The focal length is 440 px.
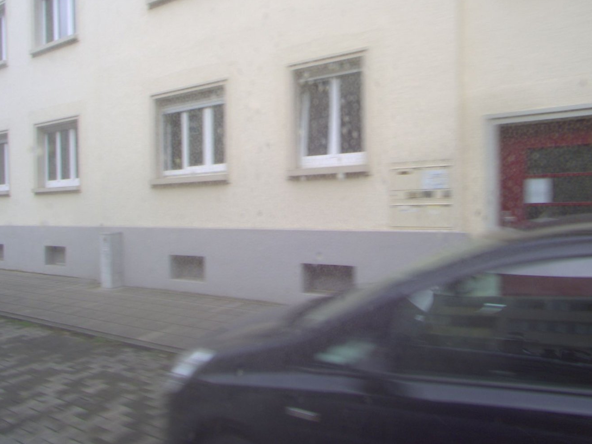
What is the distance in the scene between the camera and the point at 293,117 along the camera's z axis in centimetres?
626

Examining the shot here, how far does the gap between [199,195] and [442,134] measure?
4.00 metres

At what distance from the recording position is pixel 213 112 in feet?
24.1

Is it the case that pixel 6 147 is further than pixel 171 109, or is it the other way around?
pixel 6 147

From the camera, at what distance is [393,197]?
5517 mm

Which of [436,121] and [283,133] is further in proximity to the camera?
[283,133]

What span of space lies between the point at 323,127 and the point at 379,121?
8.82 feet

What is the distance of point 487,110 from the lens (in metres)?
5.01

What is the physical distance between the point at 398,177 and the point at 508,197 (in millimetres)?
1283

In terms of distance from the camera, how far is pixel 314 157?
306 inches

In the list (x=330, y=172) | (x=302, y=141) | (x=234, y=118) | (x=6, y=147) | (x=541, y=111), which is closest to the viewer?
(x=541, y=111)

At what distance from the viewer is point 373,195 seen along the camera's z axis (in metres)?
5.64

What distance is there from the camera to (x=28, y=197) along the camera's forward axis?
10.5m

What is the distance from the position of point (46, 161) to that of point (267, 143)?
6711 millimetres

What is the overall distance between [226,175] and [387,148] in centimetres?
264

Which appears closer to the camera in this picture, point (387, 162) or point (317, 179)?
point (387, 162)

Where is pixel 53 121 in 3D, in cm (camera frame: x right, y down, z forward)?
(-545, -218, 991)

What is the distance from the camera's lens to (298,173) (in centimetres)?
614

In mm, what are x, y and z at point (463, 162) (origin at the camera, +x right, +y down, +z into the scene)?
(1979, -678, 5118)

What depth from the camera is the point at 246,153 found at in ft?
22.1

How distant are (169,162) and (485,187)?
18.1ft

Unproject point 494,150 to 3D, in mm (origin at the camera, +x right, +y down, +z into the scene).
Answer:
(2297, -796, 4988)

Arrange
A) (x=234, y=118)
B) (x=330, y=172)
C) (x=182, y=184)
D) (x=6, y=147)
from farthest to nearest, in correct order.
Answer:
1. (x=6, y=147)
2. (x=182, y=184)
3. (x=234, y=118)
4. (x=330, y=172)
